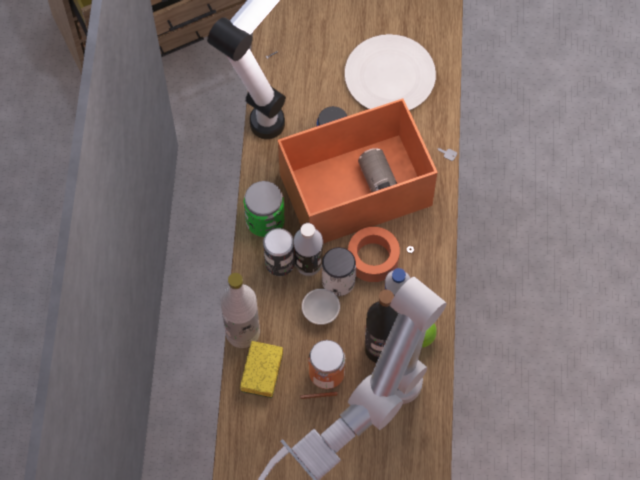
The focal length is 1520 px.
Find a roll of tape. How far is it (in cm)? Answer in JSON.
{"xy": [379, 239], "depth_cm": 341.5}
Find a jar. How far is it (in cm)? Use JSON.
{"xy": [376, 170], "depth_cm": 344.5}
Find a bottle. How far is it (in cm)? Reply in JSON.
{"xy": [379, 325], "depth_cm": 313.9}
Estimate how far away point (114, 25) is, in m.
3.337
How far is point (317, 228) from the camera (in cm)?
335.5
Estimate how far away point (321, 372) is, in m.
3.211
